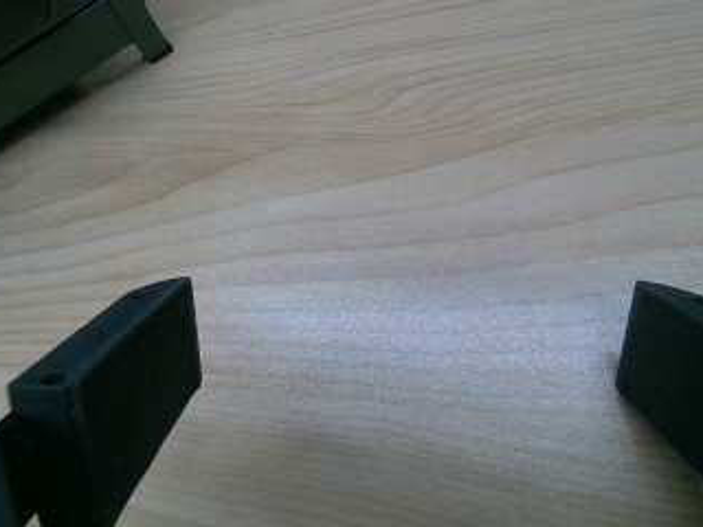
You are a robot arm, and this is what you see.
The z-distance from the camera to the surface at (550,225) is 10 centimeters.
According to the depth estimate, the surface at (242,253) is 12 centimeters from the camera.
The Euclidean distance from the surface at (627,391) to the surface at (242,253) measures 8 centimeters.
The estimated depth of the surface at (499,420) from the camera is 8 centimeters.
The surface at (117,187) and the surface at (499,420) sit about 12 centimeters from each other.
